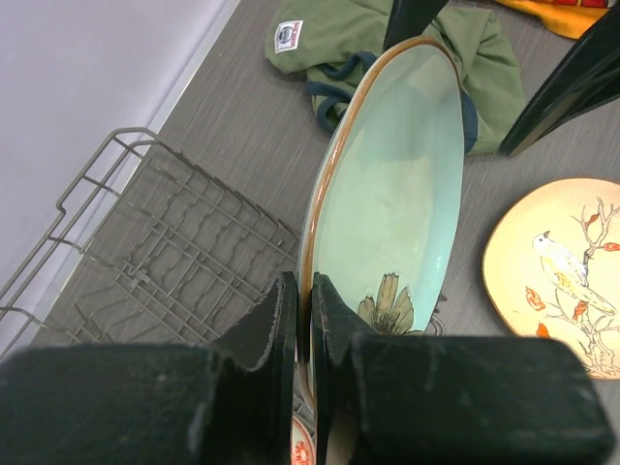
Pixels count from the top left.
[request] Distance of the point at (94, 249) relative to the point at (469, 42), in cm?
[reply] Estimated: 55.7cm.
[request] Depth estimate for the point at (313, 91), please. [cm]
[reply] Close to 48.3cm.
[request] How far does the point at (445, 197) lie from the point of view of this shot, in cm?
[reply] 25.0cm.
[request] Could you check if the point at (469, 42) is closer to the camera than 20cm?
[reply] nope
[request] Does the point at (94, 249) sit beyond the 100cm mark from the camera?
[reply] nope
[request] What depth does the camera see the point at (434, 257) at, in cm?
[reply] Approximately 26.4cm.
